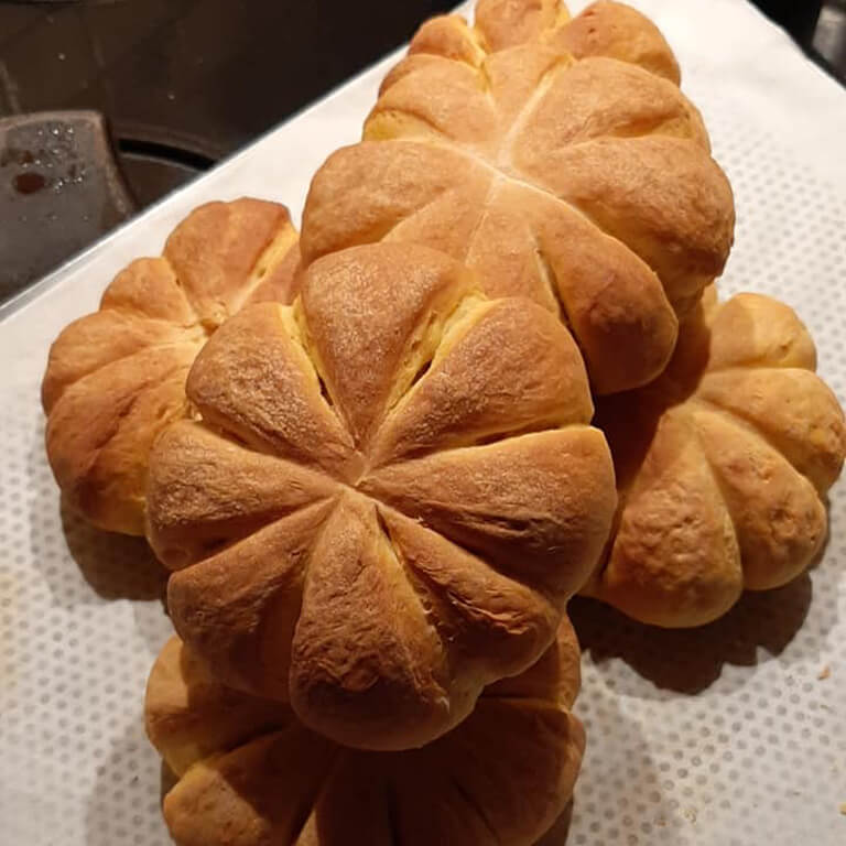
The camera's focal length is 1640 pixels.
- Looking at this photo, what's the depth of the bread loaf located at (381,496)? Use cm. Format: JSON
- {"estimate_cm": 36.2}
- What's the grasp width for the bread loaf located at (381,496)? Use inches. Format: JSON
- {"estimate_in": 4.1}
